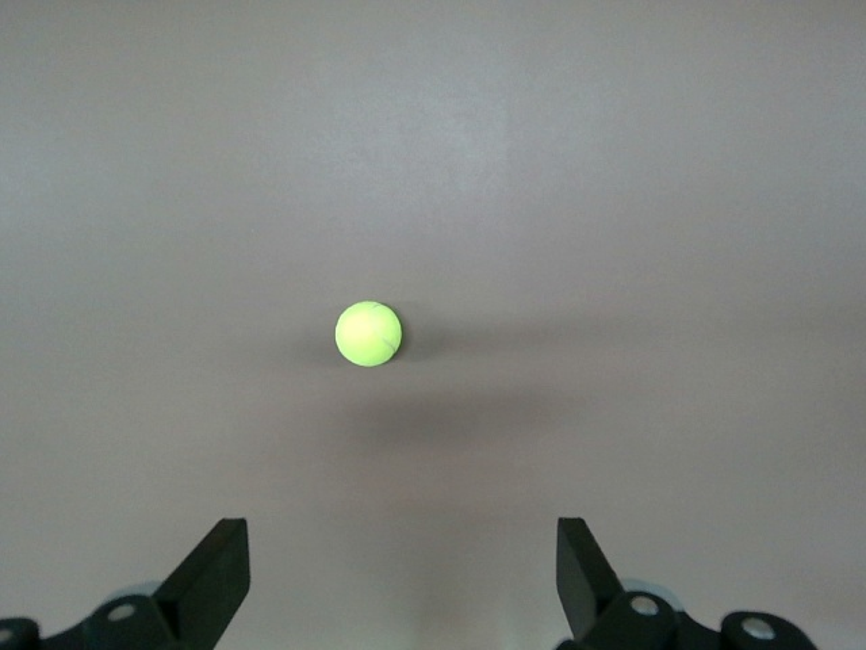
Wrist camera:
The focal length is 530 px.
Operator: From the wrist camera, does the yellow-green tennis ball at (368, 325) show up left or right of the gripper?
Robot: I'd say left.
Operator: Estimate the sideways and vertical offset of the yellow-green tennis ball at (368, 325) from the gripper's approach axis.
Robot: You'd move 5.6 cm to the left and 3.7 cm up.
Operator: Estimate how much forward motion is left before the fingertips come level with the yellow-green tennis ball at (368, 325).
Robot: About 34.5 cm along the axis.
